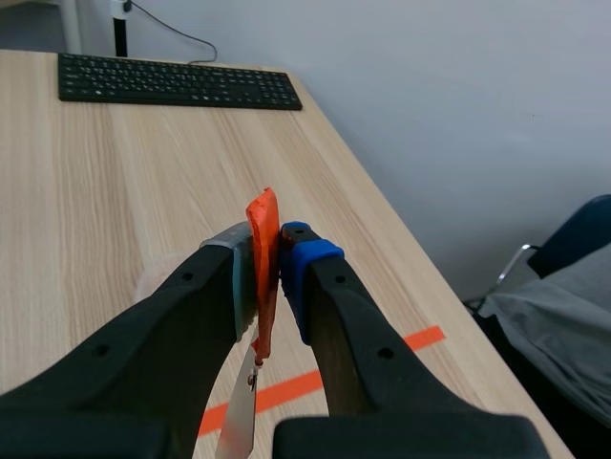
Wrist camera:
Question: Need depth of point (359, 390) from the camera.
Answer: It's about 0.061 m away.

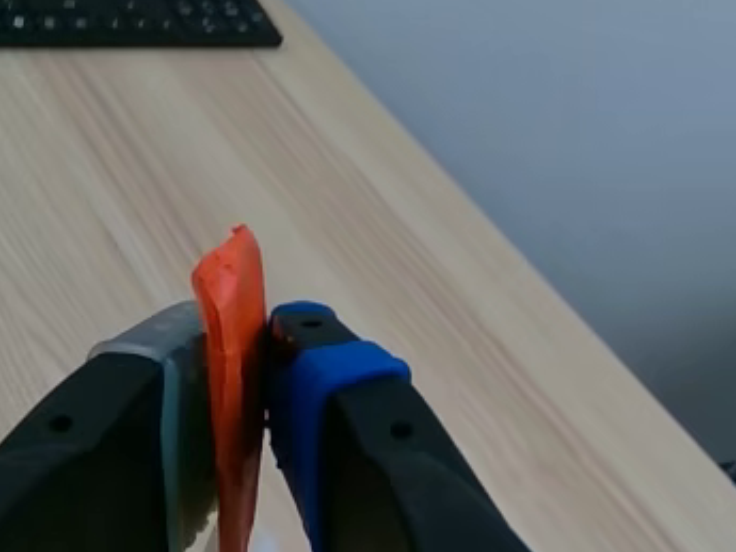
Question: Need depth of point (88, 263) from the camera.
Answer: It's about 0.396 m away.

